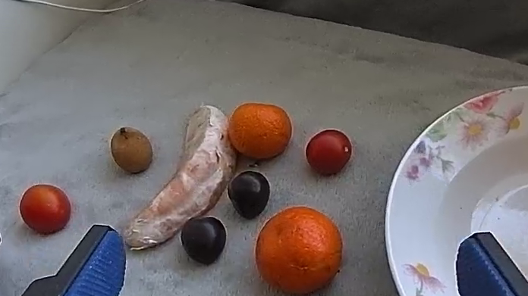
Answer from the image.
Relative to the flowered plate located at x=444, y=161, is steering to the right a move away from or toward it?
toward
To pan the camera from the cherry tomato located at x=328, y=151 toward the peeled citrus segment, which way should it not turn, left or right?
right
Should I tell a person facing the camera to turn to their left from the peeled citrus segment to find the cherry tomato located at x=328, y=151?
yes
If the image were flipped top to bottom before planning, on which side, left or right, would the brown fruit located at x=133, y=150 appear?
left
